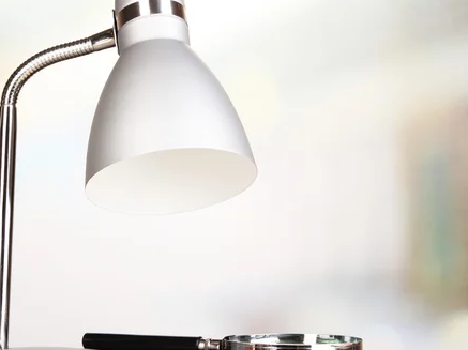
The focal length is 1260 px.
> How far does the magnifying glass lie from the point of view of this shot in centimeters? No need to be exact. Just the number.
83
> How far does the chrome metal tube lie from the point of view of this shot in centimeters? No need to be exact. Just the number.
92
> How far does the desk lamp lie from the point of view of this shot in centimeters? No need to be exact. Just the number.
86
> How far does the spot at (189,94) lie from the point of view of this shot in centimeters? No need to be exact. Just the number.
77
